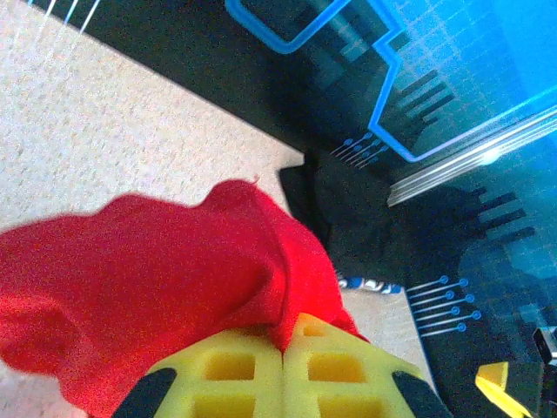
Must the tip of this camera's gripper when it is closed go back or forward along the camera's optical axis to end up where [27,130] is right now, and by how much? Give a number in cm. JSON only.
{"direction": "forward", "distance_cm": 23.5}

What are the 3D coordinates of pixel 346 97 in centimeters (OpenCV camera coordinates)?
(12.3, -20.0, 60.8)

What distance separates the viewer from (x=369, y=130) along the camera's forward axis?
69.9 cm

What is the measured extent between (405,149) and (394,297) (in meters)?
0.34

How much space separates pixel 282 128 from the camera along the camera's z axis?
2.142ft

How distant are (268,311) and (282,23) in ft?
1.57

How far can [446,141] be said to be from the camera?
2.540 ft

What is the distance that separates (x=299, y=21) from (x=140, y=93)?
0.792ft

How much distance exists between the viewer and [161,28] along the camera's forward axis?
44.4 cm

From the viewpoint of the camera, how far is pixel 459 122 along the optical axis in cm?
72.1

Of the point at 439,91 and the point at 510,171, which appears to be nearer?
the point at 439,91

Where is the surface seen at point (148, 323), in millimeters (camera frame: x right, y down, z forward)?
(-36, 32, 93)

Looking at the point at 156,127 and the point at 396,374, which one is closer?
the point at 396,374

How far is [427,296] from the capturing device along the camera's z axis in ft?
2.68

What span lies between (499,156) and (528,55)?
258 millimetres

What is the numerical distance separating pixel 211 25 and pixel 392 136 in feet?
1.46

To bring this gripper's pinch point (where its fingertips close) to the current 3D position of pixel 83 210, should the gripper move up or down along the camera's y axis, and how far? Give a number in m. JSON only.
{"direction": "up", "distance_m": 0.033}

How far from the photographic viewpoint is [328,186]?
612mm

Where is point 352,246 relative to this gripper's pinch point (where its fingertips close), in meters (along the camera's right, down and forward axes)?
(0.123, 0.031, 0.481)

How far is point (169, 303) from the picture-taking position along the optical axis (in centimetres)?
9.1

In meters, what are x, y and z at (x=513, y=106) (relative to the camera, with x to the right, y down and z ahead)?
(0.491, -0.213, 0.699)

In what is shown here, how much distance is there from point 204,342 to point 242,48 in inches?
19.39

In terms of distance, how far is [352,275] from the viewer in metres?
0.59

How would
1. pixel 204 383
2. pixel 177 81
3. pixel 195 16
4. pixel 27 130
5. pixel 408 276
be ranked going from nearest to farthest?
pixel 204 383 < pixel 27 130 < pixel 195 16 < pixel 177 81 < pixel 408 276

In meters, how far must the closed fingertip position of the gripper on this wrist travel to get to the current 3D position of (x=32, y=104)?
0.38

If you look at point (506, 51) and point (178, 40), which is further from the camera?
point (506, 51)

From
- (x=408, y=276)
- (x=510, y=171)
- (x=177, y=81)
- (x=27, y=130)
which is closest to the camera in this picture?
(x=27, y=130)
